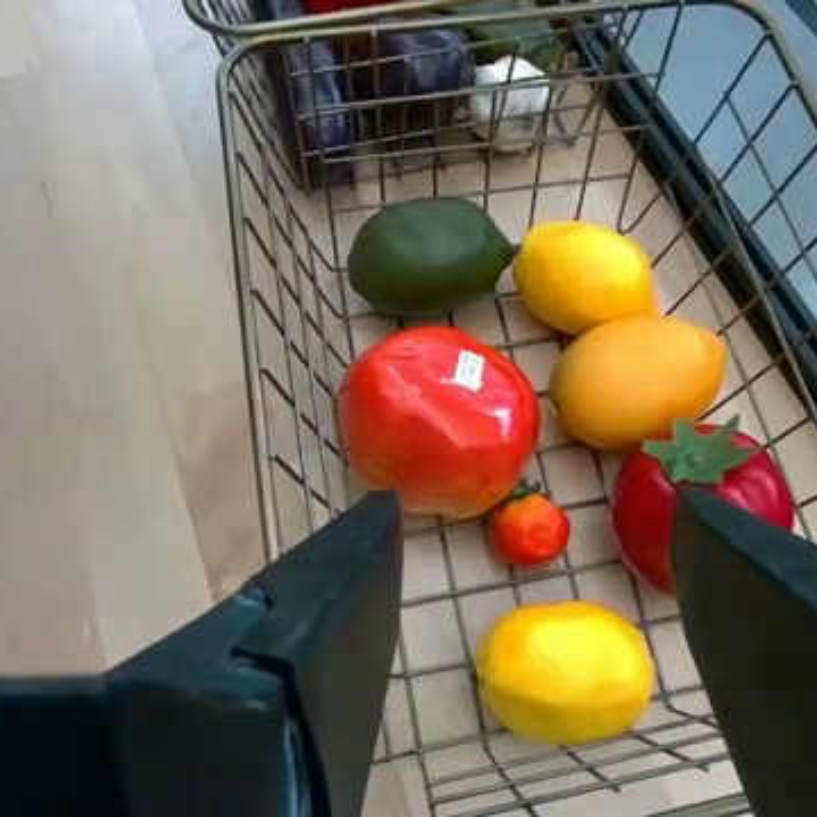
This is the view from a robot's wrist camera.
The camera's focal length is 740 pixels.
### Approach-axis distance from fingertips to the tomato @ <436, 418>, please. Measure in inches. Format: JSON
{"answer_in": 6.5}

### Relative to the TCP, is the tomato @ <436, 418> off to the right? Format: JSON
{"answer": false}

